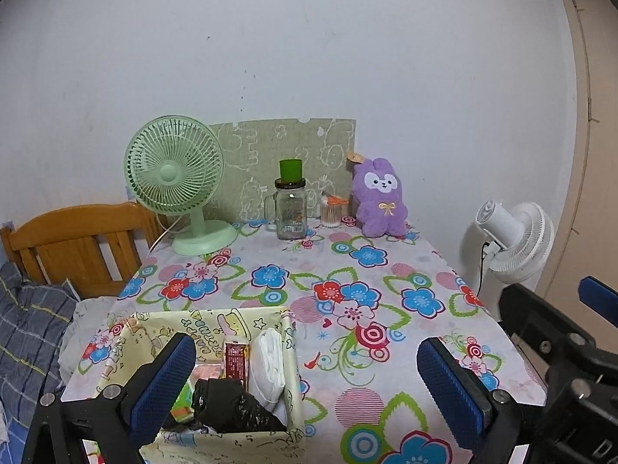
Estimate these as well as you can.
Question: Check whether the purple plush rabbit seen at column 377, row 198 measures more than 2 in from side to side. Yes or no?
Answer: Yes.

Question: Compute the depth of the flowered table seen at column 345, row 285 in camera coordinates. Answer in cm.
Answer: Roughly 48.3 cm.

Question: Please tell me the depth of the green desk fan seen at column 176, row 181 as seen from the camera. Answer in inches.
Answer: Maybe 18.2 in.

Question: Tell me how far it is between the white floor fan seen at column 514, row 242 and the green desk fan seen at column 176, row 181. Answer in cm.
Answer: It comes to 93.1 cm.

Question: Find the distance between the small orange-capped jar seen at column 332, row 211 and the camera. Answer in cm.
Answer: It's 68.3 cm away.

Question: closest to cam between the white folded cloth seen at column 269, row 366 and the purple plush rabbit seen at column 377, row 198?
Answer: The nearer one is the white folded cloth.

